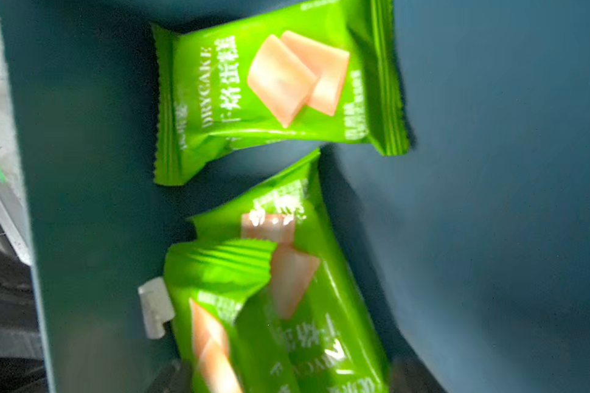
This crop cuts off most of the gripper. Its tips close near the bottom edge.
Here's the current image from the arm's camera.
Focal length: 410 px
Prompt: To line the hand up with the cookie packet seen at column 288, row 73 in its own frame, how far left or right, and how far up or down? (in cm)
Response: 0.1cm right, 5.2cm up.

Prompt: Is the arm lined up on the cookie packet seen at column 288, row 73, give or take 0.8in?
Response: No.

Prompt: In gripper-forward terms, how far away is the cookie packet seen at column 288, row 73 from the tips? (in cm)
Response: 6.5cm.

